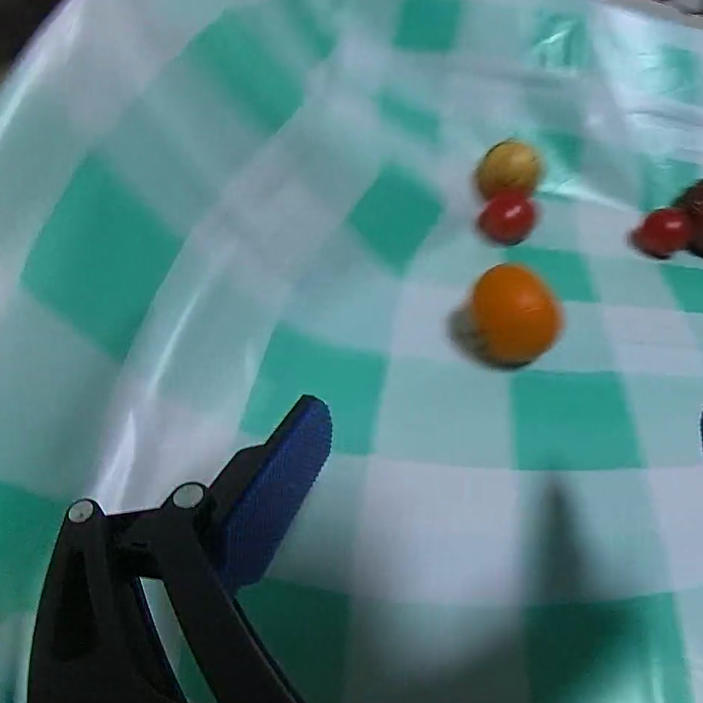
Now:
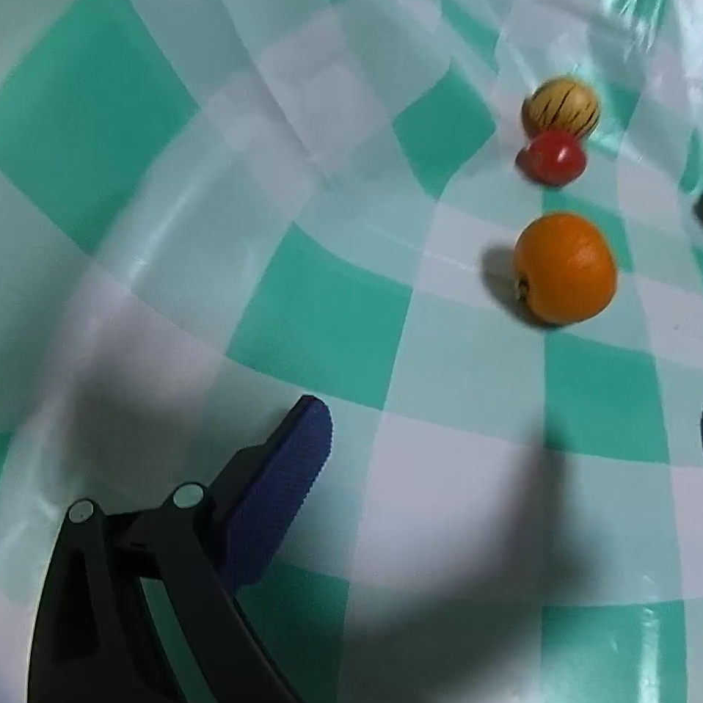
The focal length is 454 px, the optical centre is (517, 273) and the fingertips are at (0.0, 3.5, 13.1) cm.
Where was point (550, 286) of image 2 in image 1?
[501, 330]
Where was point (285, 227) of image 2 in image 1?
[274, 322]
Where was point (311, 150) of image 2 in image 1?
[280, 258]
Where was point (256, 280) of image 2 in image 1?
[256, 367]
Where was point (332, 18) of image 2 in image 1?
[277, 145]
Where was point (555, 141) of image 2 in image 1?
[505, 202]
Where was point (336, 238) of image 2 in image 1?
[318, 324]
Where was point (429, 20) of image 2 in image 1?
[367, 122]
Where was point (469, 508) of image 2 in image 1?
[456, 528]
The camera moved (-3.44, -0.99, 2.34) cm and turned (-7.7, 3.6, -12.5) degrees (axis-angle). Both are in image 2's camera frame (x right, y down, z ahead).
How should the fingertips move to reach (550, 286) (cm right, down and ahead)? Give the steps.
Same point in image 1: (501, 330)
Lens distortion: small
Without the rotation = (501, 330) rotated by (7.7, -3.6, 12.5) degrees = (467, 261)
Parallax in x = 467 - 550 = -83 px
Pixels from centre = 467 - 517 = -50 px
Depth = (focal length × move right - pixels from centre × move ahead) / parallax = (454 × (-3.44) - (-50) × 2.34) / (-83) = (-1561.76 - (-117)) / (-83) = -1444.76 / (-83) = 17.4 cm
Right of the camera = (x - centre x) × depth / focal length = (550 - 517) × 17.4 / 454 = 1.3 cm
Down from the camera = (y - centre y) × depth / focal length = (286 - 273) × 17.4 / 454 = 0.5 cm
Offset = (right, down, depth) - fingertips = (1.3, 0.5, 17.4) - (0.0, 3.5, 13.1) = (1.3, -3.0, 4.3) cm
Between the fingers? no
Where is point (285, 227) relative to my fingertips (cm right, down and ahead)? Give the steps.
Same point in image 1: (274, 322)
Lens distortion: too large to triangulate
Depth ≈ 15.1 cm
Right of the camera ≈ -8.5 cm
Down from the camera ≈ -1.7 cm
Offset = (right, down, depth) - fingertips = (-8.5, -1.7, 15.1) - (0.0, 3.5, 13.1) = (-8.5, -5.2, 2.0) cm
Between the fingers? no
